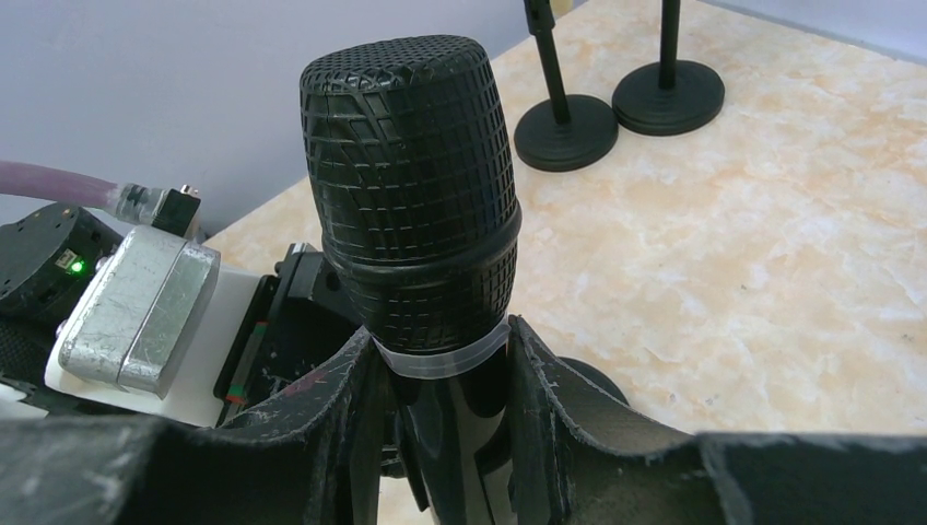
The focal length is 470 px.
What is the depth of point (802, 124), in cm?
44.1
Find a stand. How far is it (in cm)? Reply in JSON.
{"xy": [667, 98], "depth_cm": 48.6}
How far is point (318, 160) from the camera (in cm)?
8.4
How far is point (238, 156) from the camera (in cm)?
61.8
